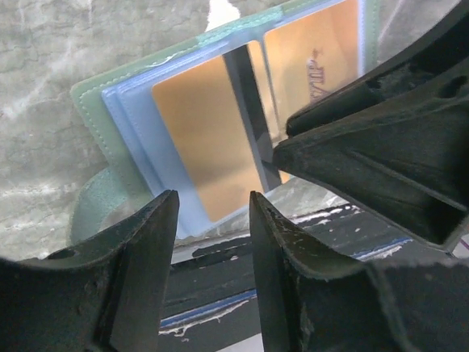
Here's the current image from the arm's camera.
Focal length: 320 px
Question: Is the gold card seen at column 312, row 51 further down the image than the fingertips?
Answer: no

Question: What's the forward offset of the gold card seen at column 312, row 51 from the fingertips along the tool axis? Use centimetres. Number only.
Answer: 6.7

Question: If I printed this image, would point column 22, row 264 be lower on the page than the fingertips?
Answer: yes

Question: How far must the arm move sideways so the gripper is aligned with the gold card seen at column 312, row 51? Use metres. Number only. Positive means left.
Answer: -0.043

